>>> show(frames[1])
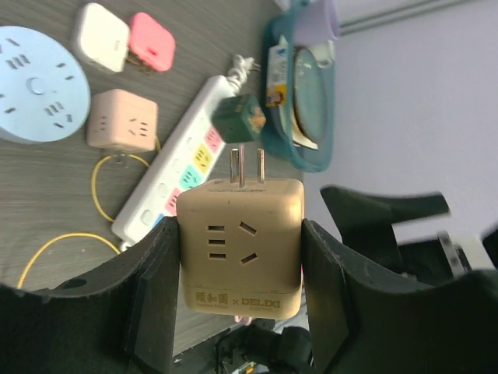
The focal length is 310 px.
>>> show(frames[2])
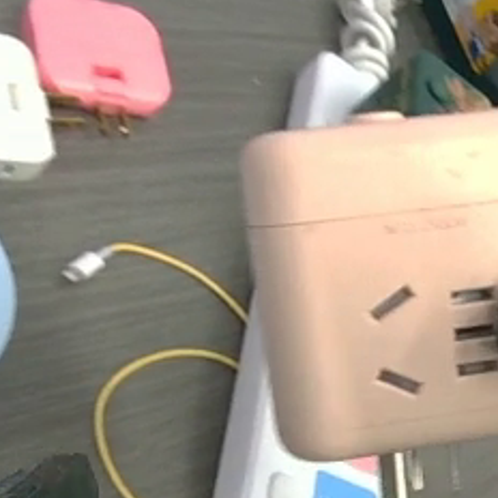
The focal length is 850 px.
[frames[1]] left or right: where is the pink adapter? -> Left
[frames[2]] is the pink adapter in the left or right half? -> Left
